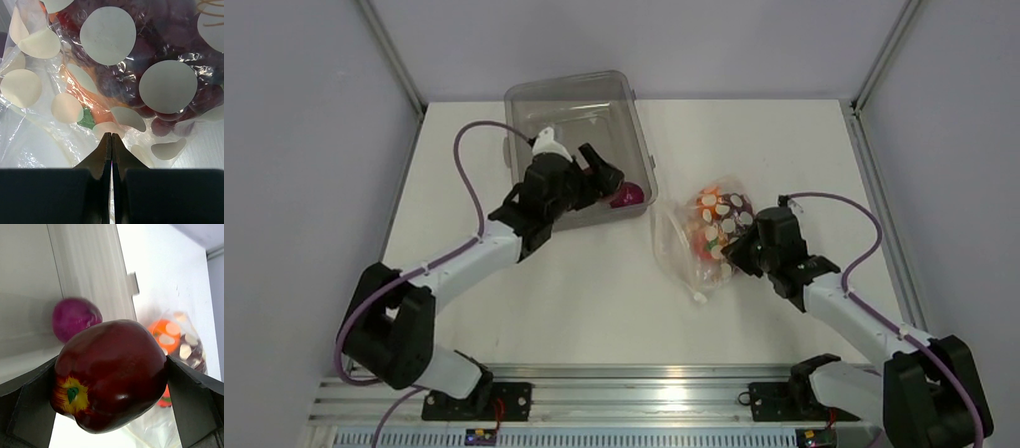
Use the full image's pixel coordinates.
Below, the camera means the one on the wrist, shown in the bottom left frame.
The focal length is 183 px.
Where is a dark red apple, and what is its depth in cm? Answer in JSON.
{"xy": [110, 373], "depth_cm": 9.4}
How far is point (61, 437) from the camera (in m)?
0.270
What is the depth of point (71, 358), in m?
0.103
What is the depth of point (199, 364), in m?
0.349
